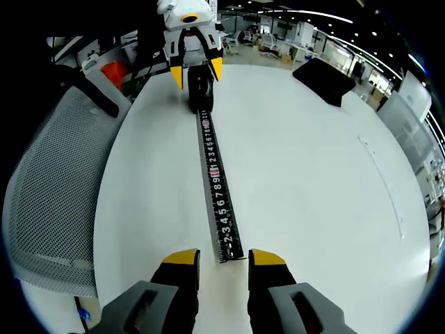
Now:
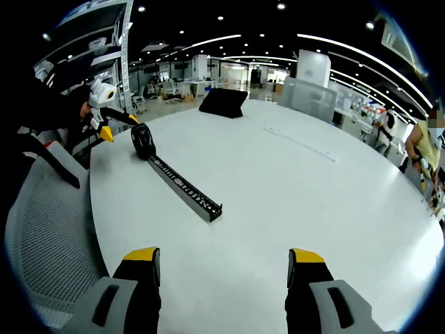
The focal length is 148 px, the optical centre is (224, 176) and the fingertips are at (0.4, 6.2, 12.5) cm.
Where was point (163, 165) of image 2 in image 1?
[209, 133]
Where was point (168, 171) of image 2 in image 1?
[211, 145]
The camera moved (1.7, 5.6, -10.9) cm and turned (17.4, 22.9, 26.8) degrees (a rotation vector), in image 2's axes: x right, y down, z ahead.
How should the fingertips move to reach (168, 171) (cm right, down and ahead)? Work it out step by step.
Same point in image 1: (211, 145)
Lens distortion: small
Without the rotation = (211, 145) rotated by (-17.4, -22.9, -26.8) degrees = (144, 214)
Disparity in y = 214 - 171 = 43 px
Pixels from centre = 214 - 176 = 38 px
Depth = (focal length × move down - pixels from centre × move ahead) / disparity = (148 × 5.6 - 38 × (-10.9)) / 43 = (828.8 - (-414.2)) / 43 = 1243 / 43 = 28.9 cm
Right of the camera ≈ -11.5 cm
Down from the camera ≈ -1.1 cm
Offset = (right, down, depth) - fingertips = (-11.5, -1.1, 28.9) - (0.4, 6.2, 12.5) = (-11.9, -7.3, 16.4) cm
Is that point where the fingertips would close? no
